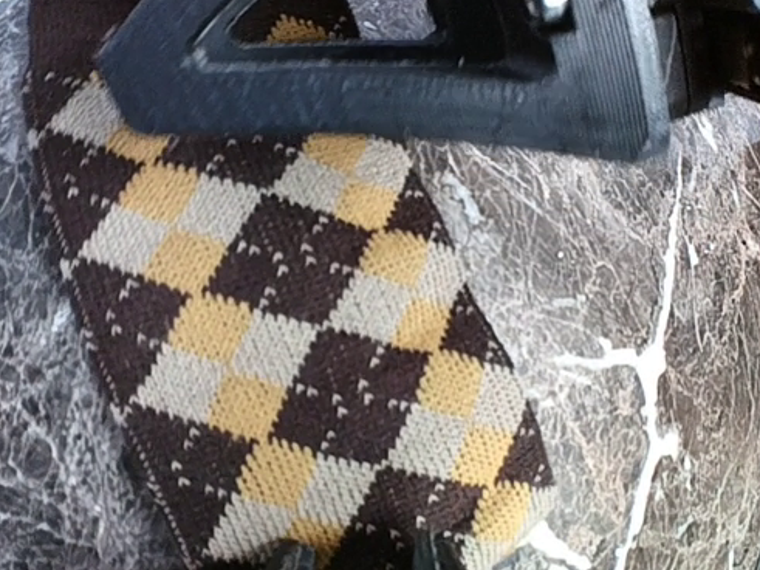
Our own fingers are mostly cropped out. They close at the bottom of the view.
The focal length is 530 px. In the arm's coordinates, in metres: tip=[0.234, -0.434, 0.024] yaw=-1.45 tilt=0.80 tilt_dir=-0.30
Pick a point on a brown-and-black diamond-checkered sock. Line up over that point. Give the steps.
Brown-and-black diamond-checkered sock: pixel (305, 369)
Spot straight below the gripper: (363, 554)
Offset right in the picture ≈ -0.011 m
Offset up in the picture ≈ 0.035 m
Picture right, in the arm's axes = (cos(yaw), sin(yaw)) = (cos(-1.45), sin(-1.45)) = (0.121, -0.993)
Picture up, in the arm's axes = (-sin(yaw), cos(yaw)) = (0.993, 0.121)
Move = offset right × picture right + offset up × picture up = -0.011 × (0.121, -0.993) + 0.035 × (0.993, 0.121) = (0.033, 0.015) m
Target = tip + move = (0.234, -0.434) + (0.033, 0.015) = (0.267, -0.419) m
Distance to move = √(0.033² + 0.015²) = 0.036 m
Lined up before the move (within 0.02 m)? 0.036 ≥ 0.02, so no
